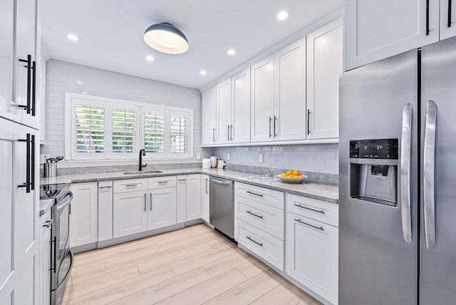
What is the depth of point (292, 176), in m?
2.260
